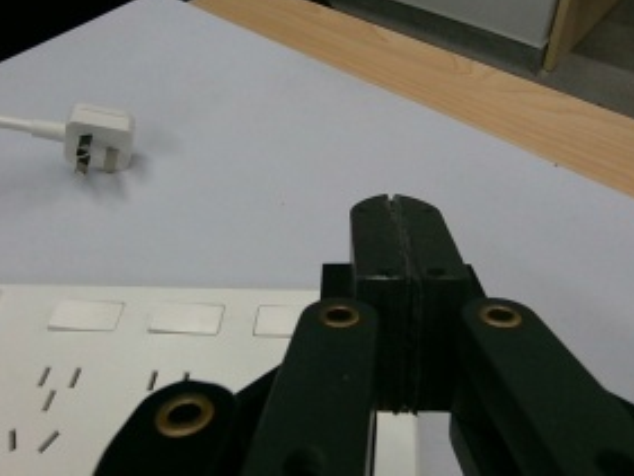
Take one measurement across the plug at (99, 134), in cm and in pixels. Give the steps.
Actual size: about 3.2 cm
Edge pixels: (95, 162), (103, 109)
Size in the image = sqrt((103 - 95)^2 + (162 - 109)^2) = 54 px
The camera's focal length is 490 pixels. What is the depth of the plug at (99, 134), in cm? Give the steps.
Depth = focal length * actual size / size in the image = 490 * 3.2 / 54 = 29.0 cm
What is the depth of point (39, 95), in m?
0.366
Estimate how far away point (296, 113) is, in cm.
33.1
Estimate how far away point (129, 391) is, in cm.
18.3
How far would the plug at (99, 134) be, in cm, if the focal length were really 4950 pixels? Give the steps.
Depth = focal length * actual size / size in the image = 4950 * 3.2 / 54 = 293.3 cm
